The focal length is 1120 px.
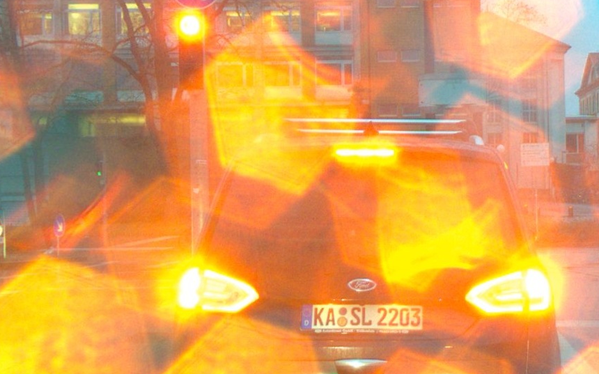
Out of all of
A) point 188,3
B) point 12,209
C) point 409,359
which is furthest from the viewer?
point 12,209

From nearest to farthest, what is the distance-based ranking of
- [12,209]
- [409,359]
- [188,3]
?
[409,359] → [188,3] → [12,209]

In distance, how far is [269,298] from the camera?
481 centimetres

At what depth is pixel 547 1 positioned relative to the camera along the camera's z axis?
1550cm

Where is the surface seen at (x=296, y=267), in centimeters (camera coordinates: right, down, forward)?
(-1, 32, 478)

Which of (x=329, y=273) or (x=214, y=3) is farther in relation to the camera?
(x=214, y=3)

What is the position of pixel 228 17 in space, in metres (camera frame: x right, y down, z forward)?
(-0.79, -1.81, 12.85)

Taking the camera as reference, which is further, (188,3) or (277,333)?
(188,3)

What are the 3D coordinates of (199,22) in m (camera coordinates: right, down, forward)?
(-1.10, -1.75, 12.82)

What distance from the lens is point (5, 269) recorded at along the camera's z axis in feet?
97.3

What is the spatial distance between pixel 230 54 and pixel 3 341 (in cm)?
1860

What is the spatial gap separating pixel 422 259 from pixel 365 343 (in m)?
0.41

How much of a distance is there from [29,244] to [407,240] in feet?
85.7

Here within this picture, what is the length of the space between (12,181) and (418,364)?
2626 cm

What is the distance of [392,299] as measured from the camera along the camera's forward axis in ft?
15.4

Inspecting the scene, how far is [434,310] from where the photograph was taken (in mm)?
4666

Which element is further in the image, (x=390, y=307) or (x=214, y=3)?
(x=214, y=3)

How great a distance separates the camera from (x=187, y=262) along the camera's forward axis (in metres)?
4.77

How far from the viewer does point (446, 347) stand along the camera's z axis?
464 cm

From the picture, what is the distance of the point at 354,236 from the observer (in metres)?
4.78

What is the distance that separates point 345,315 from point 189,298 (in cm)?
64

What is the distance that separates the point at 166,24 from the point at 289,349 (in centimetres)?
863

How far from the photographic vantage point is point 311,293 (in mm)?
4742
